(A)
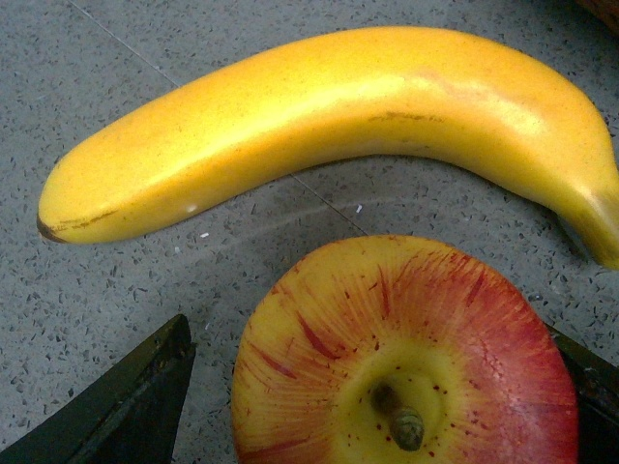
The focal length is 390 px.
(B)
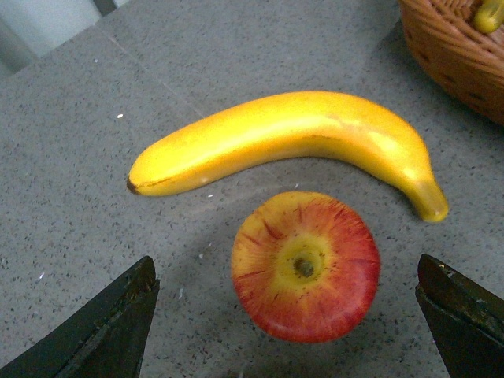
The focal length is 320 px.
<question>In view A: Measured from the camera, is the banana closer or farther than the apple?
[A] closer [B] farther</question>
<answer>B</answer>
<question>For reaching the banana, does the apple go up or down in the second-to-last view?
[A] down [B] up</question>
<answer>B</answer>
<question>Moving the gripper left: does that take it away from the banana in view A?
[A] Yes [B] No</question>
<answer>A</answer>
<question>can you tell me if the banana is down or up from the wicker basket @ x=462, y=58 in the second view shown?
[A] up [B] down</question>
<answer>B</answer>
